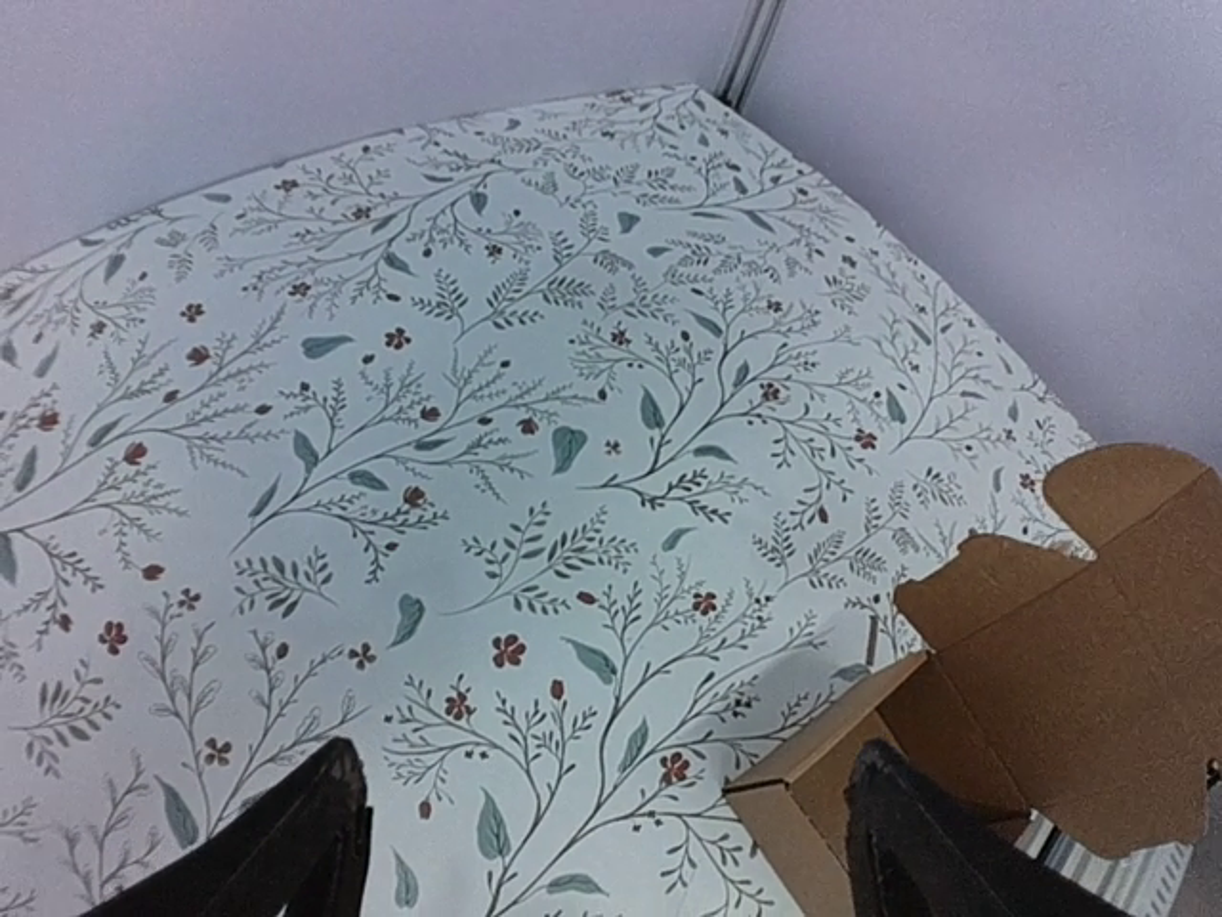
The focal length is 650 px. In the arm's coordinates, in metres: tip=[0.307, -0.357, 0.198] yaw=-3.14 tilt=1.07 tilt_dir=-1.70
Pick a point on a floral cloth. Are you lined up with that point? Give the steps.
Floral cloth: pixel (516, 449)
Spot straight below the gripper: (500, 824)
Error right in the image ~ -0.006 m (measured parallel to the ground, though from here the point appears right of the landing spot)
Error up in the image ~ 0.194 m
Image right, in the arm's axes = (cos(yaw), sin(yaw)) = (cos(-3.14), sin(-3.14)) = (-1.000, -0.002)
Image up, in the arm's axes = (-sin(yaw), cos(yaw)) = (0.002, -1.000)
Move = error right * image right + error up * image up = -0.006 * (-1.000, -0.002) + 0.194 * (0.002, -1.000) = (0.006, -0.194) m
New position = tip + move = (0.307, -0.357) + (0.006, -0.194) = (0.313, -0.551) m
Length of the move = sqrt(0.006**2 + (-0.194)**2) = 0.194 m
Lined up (within 0.02 m)? 0.194 >= 0.02, so no
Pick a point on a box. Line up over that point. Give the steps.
Box: pixel (1062, 696)
Spot straight below the gripper: (500, 824)
Error right in the image ~ 0.217 m
Error up in the image ~ 0.030 m
Image right, in the arm's axes = (cos(yaw), sin(yaw)) = (cos(-3.14), sin(-3.14)) = (-1.000, -0.002)
Image up, in the arm's axes = (-sin(yaw), cos(yaw)) = (0.002, -1.000)
Move = error right * image right + error up * image up = 0.217 * (-1.000, -0.002) + 0.030 * (0.002, -1.000) = (-0.217, -0.030) m
New position = tip + move = (0.307, -0.357) + (-0.217, -0.030) = (0.090, -0.387) m
Length of the move = sqrt((-0.217)**2 + (-0.030)**2) = 0.219 m
Lined up before moving (within 0.02 m)? 0.219 >= 0.02, so no
